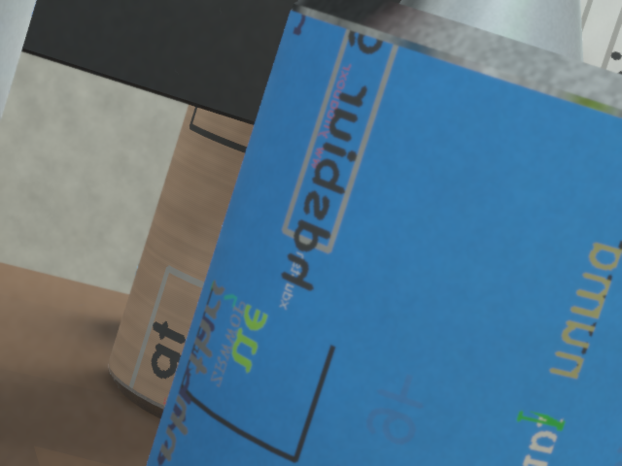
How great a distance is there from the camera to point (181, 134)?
46.6 cm

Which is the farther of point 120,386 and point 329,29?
point 120,386

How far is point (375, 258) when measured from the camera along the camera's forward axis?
204 mm

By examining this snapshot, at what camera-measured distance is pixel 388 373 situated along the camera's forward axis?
0.204 meters

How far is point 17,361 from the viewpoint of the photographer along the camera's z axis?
1.533 feet

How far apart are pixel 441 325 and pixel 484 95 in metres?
0.028

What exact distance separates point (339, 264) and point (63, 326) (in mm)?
332

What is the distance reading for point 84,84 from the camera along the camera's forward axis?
3.776 meters

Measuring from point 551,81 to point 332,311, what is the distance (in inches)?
1.53

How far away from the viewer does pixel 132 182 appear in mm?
3787

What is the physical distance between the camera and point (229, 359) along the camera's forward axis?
0.216 metres

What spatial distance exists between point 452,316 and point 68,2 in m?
0.224

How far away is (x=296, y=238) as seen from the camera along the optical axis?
210 millimetres

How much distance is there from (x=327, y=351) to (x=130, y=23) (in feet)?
0.697

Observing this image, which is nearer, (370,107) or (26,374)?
(370,107)

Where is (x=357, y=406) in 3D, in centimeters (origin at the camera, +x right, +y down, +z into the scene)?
(0.6, 2.1, 20.5)

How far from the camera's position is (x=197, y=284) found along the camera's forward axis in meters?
0.447

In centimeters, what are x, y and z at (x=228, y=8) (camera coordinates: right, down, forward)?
(-2.0, -5.4, 40.4)

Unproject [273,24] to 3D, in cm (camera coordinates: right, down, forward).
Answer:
(-0.9, -5.1, 40.5)

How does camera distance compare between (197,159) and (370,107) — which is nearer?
(370,107)
